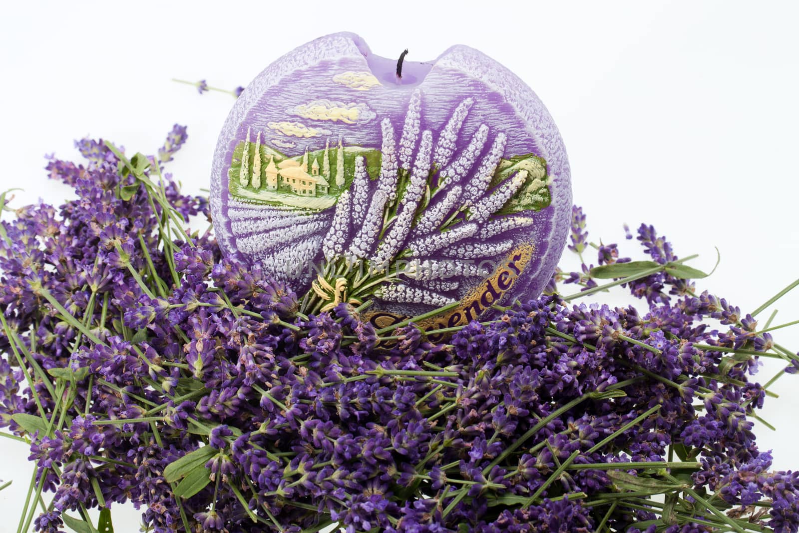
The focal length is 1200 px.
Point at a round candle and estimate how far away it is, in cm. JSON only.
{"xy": [393, 180], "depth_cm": 40.0}
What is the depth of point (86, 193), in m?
0.458
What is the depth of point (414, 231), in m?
0.406
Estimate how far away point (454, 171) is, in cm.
40.0
